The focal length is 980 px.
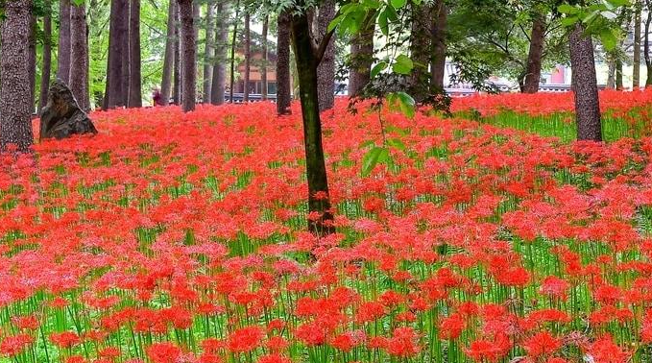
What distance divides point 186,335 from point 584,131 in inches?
365

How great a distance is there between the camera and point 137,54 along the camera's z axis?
34684 millimetres

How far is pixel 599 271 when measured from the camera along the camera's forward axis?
6140 millimetres

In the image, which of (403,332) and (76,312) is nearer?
(403,332)

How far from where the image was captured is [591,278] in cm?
635

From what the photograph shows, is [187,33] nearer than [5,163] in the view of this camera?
No

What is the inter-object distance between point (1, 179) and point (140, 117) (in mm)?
9424

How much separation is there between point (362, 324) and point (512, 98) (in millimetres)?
16728

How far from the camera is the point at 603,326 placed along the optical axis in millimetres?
5705

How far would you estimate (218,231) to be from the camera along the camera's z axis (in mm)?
8815

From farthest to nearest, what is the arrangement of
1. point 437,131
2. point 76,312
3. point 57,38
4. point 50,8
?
1. point 57,38
2. point 50,8
3. point 437,131
4. point 76,312

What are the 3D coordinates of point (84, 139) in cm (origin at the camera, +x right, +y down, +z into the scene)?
(-464, -80, 1999)

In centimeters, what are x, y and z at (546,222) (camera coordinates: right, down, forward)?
(169, 31, 739)

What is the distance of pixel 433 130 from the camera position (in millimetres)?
16976

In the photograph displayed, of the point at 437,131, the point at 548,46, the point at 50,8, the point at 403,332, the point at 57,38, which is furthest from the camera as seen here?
the point at 57,38

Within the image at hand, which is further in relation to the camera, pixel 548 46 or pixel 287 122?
pixel 548 46

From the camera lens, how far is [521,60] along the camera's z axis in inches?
1625

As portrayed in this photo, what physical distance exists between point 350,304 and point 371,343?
181cm

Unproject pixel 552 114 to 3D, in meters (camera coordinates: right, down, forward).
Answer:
(4.31, -1.28, 18.39)

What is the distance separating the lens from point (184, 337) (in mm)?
6907

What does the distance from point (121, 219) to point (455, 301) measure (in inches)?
206

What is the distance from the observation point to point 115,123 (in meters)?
23.6

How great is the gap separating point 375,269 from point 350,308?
25.5 inches
